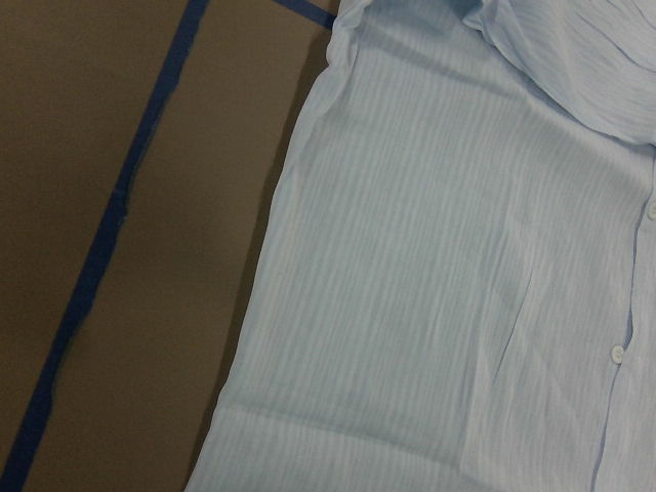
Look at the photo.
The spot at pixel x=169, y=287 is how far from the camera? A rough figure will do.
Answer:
23 cm.
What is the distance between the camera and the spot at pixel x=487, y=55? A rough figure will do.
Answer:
31 cm.
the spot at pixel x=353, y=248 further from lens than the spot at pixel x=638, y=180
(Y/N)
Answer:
N.
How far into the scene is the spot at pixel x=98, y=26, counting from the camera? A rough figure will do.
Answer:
23 cm.
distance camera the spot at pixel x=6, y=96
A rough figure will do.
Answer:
21 cm.
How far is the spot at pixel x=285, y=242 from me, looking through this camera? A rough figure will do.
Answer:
25 cm.
